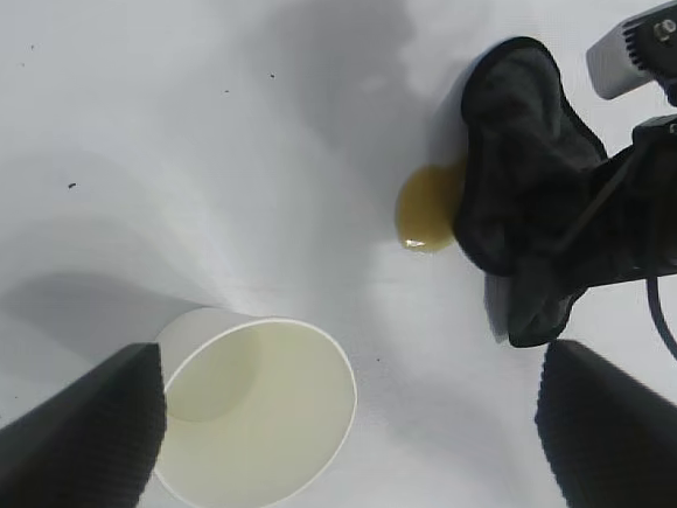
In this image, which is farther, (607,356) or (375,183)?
(607,356)

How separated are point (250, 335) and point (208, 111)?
4.07 inches

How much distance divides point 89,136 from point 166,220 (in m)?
0.04

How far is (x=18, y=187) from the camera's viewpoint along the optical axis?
23.7 cm

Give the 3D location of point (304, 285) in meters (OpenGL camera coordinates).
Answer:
(-0.017, -0.015, -0.295)

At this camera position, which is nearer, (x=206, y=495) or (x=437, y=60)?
(x=206, y=495)

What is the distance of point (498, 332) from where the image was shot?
1.162 feet

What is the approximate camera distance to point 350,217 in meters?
0.30

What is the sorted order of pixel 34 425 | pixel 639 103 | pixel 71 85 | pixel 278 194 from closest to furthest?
pixel 34 425, pixel 71 85, pixel 278 194, pixel 639 103

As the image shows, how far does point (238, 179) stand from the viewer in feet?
0.91

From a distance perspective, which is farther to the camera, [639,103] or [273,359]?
[639,103]

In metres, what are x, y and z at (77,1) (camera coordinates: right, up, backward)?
(-0.103, 0.100, -0.242)

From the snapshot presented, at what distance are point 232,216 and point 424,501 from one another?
0.19m

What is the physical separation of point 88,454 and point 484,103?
0.939 feet

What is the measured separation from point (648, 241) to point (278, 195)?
0.541 ft

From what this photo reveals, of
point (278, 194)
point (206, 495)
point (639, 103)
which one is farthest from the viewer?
point (639, 103)

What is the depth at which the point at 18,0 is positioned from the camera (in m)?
0.23

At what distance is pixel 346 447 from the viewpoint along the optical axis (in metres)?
0.31

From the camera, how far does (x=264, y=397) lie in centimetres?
27.6

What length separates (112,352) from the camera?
0.843 feet

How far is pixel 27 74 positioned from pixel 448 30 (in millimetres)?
206

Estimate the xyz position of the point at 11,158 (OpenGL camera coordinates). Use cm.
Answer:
(-12.4, 3.7, -23.5)

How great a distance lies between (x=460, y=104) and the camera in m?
0.33
